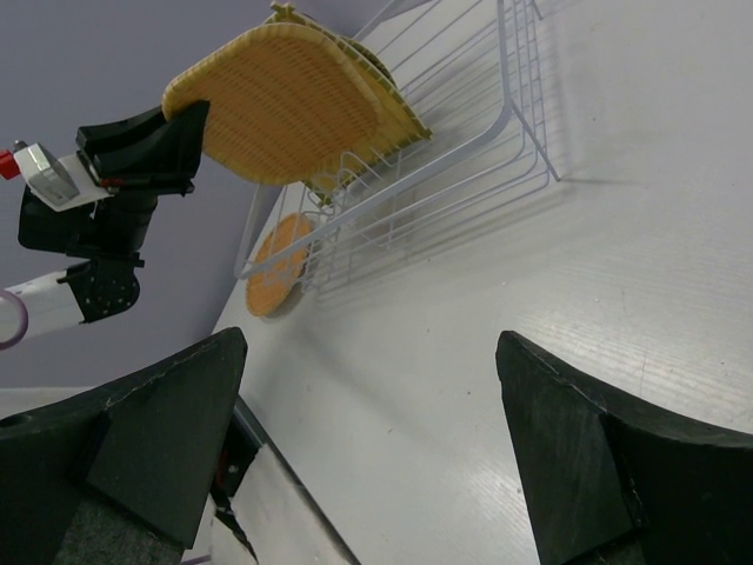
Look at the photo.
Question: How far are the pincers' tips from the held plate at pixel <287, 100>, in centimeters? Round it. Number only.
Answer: 40

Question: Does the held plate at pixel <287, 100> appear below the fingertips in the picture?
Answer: no

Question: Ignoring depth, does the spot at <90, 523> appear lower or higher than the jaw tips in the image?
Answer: lower

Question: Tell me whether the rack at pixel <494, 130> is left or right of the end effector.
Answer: right

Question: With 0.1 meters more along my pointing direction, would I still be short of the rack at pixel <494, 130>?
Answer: yes

